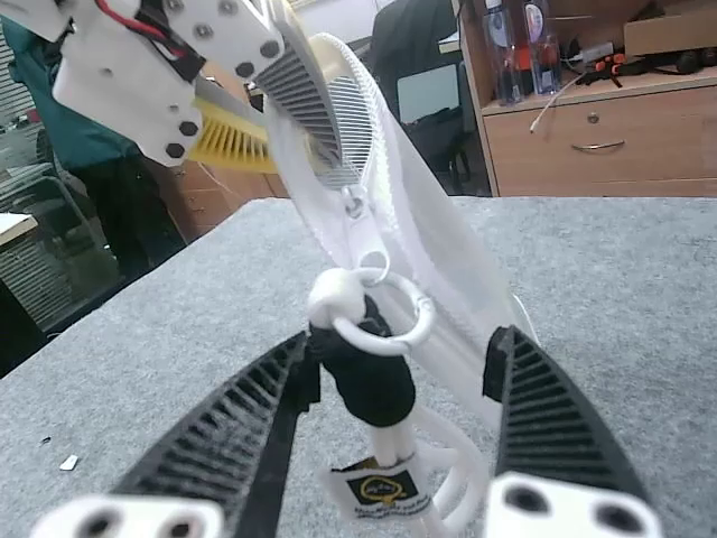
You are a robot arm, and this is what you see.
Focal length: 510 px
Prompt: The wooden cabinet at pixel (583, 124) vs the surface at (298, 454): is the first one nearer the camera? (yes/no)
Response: no

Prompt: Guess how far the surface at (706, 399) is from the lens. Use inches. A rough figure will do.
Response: roughly 10 in

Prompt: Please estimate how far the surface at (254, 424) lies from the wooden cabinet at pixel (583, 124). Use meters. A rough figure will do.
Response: roughly 1.23 m

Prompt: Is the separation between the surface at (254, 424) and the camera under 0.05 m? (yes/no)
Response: no

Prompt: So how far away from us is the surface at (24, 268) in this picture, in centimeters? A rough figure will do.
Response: roughly 195 cm

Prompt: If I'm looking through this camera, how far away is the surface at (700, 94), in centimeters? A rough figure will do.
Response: roughly 99 cm

